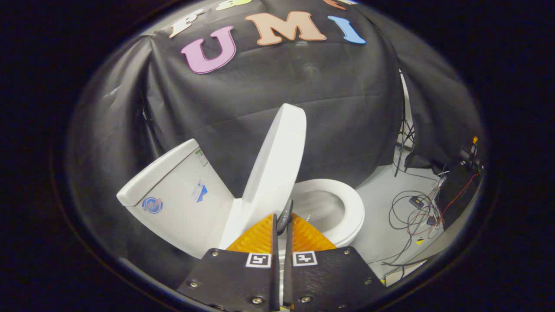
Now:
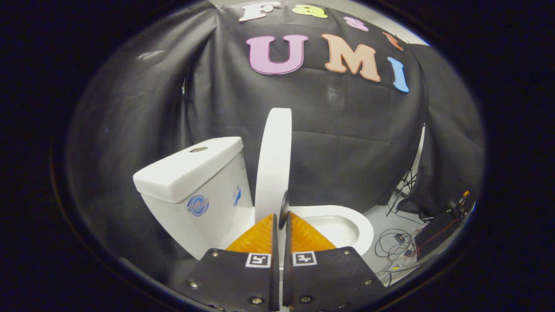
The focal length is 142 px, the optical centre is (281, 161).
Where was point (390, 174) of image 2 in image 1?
[381, 129]
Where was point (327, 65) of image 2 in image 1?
[259, 41]
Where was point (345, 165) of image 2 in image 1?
[322, 132]
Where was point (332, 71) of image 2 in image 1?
[268, 45]
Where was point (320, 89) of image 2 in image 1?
[263, 65]
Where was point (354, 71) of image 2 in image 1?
[291, 37]
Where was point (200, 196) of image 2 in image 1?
[152, 198]
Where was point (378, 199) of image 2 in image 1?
[377, 160]
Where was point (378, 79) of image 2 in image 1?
[323, 37]
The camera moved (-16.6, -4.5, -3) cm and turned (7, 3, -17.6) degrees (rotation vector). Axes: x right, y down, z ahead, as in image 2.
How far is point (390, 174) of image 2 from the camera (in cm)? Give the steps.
In image 1: (381, 129)
Lens distortion: too large to triangulate
Depth by eye ≈ 77.1 cm
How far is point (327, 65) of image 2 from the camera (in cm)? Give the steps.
In image 1: (259, 41)
Lens distortion: too large to triangulate
Depth by eye ≈ 55.1 cm
